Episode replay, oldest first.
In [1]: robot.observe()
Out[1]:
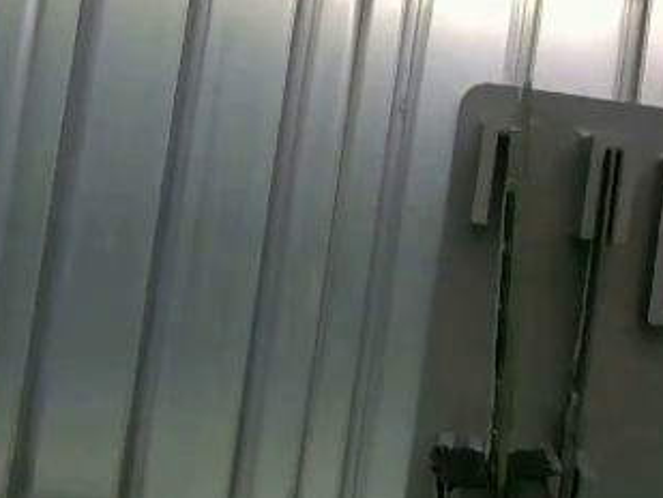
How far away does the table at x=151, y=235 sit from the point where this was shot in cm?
31.8
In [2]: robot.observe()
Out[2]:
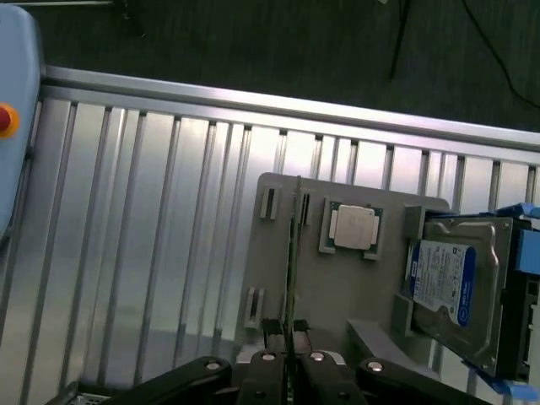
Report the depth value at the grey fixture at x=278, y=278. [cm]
34.8
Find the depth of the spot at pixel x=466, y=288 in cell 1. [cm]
29.3
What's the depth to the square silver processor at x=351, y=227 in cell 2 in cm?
33.7
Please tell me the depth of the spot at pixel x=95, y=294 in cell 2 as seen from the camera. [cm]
35.8
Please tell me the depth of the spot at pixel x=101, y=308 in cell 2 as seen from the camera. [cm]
35.8
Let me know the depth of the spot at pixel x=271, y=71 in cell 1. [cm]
31.0
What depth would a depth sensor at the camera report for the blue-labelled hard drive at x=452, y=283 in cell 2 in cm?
25.5
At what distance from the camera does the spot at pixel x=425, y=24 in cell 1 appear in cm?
30.3
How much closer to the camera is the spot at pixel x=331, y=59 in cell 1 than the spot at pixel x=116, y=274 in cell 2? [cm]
5.4
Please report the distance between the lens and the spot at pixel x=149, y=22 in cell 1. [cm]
31.5
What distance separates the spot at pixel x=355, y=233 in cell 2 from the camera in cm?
33.7
